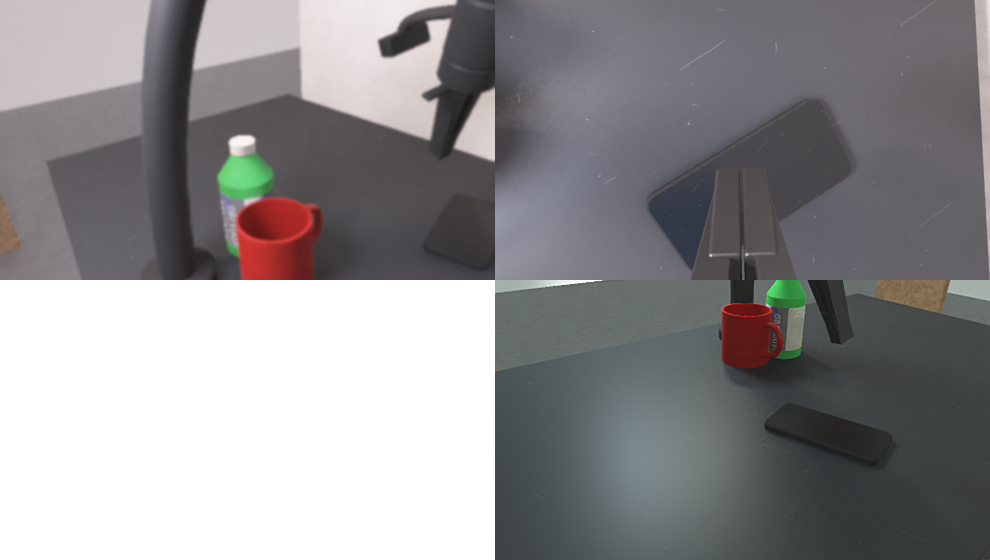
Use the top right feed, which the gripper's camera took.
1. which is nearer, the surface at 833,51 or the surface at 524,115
surface at 524,115
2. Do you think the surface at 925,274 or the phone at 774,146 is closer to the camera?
phone at 774,146
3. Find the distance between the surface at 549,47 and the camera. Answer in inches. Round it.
8
